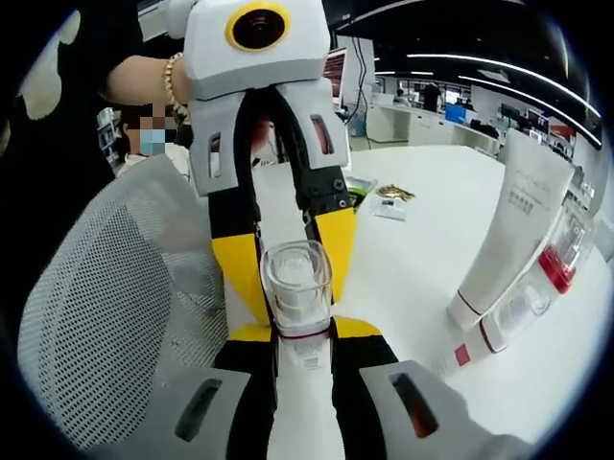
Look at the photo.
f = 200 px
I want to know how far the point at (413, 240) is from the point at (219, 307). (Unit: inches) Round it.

Best guess: 11 inches.

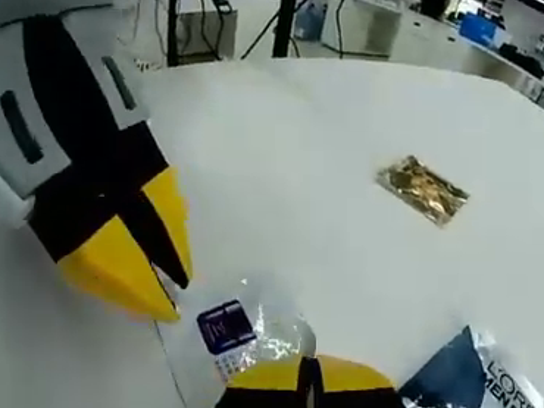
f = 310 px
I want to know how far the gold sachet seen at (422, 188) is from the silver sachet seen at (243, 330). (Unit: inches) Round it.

Best guess: 7 inches.

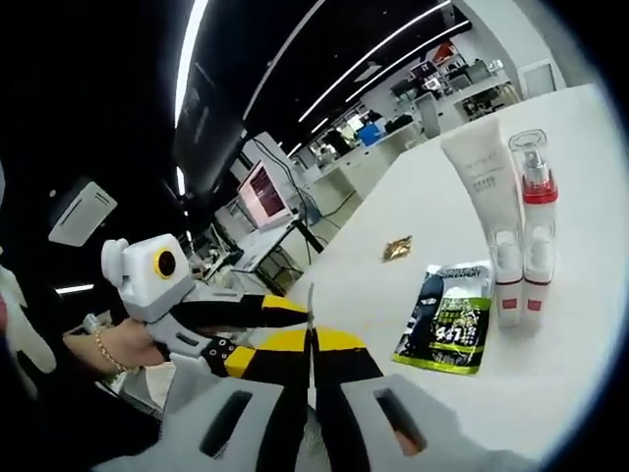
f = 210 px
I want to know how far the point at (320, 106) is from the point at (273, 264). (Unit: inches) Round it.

Best guess: 180 inches.

